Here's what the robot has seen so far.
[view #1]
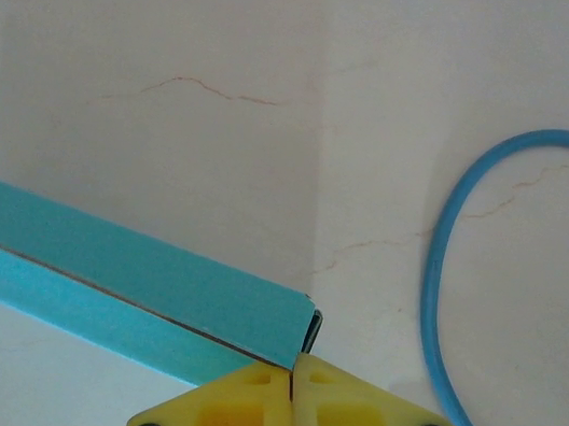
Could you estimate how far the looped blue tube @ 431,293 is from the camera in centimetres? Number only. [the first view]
22.1
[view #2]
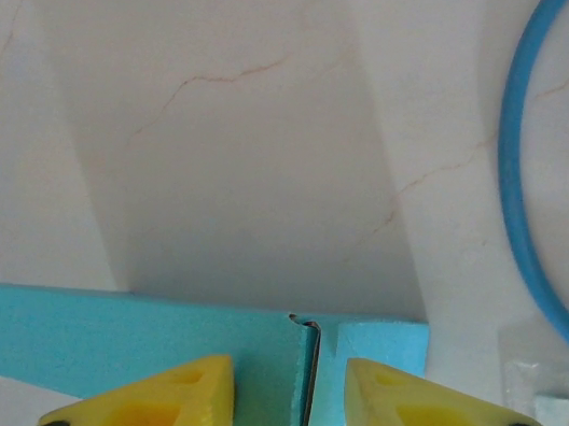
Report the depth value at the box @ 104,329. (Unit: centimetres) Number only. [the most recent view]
12.7
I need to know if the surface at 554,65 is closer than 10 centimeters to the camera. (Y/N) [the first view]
N.
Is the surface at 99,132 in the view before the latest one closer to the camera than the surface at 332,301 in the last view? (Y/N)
N.
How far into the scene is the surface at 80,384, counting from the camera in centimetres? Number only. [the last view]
13.0
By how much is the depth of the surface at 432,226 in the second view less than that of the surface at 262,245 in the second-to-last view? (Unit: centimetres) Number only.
4.4
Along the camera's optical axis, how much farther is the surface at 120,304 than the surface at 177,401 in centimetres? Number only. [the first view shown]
2.7
